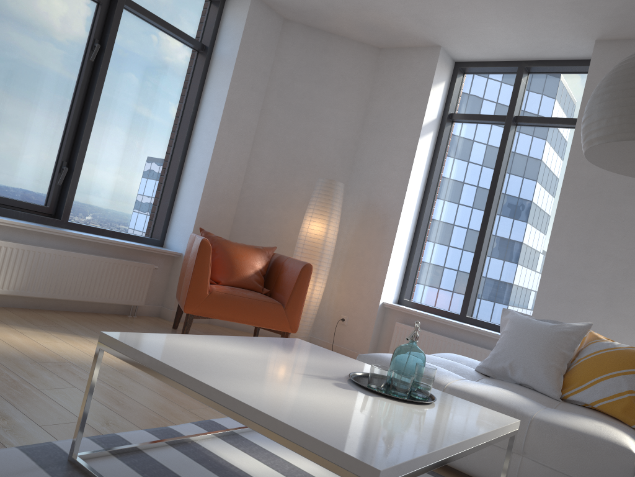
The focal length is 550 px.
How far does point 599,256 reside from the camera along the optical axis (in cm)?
400

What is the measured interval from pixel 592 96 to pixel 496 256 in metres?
3.06

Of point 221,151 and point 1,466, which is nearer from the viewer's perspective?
point 1,466

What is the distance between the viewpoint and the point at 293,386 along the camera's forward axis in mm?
1719

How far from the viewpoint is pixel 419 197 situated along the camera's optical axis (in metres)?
5.22

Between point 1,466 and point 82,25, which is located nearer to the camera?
point 1,466

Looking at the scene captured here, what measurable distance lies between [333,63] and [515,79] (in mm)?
1696

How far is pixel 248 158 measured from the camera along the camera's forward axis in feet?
17.2

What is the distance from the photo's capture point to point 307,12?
5034 millimetres

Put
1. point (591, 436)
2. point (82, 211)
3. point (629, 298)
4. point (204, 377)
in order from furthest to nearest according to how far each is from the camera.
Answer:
point (82, 211)
point (629, 298)
point (591, 436)
point (204, 377)

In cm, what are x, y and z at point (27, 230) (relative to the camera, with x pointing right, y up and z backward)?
(-204, 6, -387)

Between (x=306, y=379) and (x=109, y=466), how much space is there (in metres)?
0.71

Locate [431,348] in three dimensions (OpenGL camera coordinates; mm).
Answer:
(965, -933, -4663)

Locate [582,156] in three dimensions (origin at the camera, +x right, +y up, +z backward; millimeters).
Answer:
(2016, 625, -4182)

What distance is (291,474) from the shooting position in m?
2.13

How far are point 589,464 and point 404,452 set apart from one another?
51.7 inches

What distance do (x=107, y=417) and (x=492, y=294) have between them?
11.6 ft

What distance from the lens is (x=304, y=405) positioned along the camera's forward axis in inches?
60.6

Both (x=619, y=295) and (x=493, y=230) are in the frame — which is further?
(x=493, y=230)

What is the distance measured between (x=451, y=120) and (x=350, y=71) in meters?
1.09

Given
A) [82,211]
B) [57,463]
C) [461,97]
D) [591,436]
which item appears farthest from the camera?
[461,97]

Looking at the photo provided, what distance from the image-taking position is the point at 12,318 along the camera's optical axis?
3.54 meters

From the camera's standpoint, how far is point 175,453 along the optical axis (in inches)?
81.5
